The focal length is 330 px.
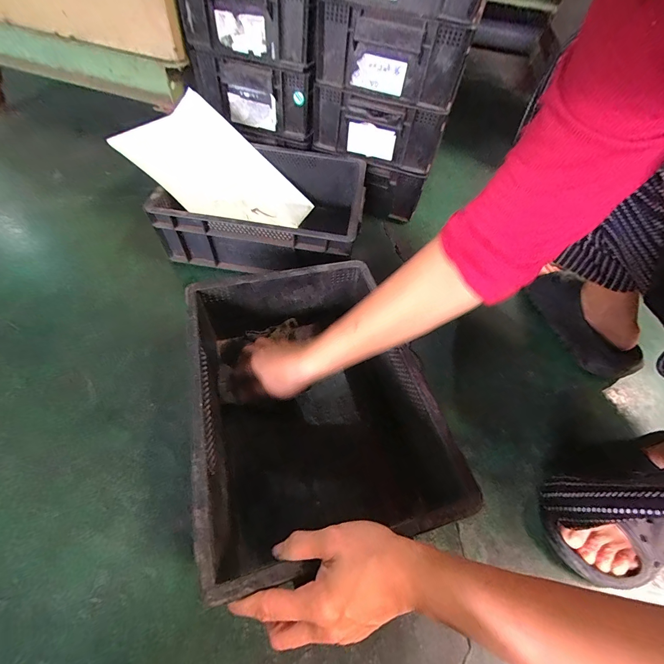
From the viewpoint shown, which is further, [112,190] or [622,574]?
[112,190]

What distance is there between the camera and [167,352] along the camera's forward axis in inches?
20.13

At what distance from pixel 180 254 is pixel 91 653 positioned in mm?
522

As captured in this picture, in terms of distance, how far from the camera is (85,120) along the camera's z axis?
0.812m

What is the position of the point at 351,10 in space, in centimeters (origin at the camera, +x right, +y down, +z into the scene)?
(3.0, -49.8, 50.3)

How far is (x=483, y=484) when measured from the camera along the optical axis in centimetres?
40.9

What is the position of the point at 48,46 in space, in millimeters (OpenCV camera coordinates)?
(-605, -609, 693)

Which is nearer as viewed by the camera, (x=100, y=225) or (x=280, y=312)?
(x=280, y=312)

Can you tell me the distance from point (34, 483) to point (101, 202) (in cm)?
58.2

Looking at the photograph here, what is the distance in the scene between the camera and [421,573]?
0.742 ft

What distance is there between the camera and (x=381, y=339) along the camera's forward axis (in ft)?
1.152

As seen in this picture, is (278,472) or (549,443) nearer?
(278,472)

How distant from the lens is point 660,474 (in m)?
0.187

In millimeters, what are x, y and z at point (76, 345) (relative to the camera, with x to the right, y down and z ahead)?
(-391, 20, 498)

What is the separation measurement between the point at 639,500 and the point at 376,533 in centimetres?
16.8

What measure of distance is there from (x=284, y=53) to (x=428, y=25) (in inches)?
9.94

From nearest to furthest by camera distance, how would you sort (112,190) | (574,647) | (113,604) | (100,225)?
(574,647)
(113,604)
(100,225)
(112,190)

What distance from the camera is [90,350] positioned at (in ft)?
1.617

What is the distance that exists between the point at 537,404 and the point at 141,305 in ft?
2.164

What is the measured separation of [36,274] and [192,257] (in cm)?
26.9

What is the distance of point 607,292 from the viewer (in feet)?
1.596

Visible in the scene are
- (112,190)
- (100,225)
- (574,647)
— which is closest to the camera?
(574,647)

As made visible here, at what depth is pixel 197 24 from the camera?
617mm
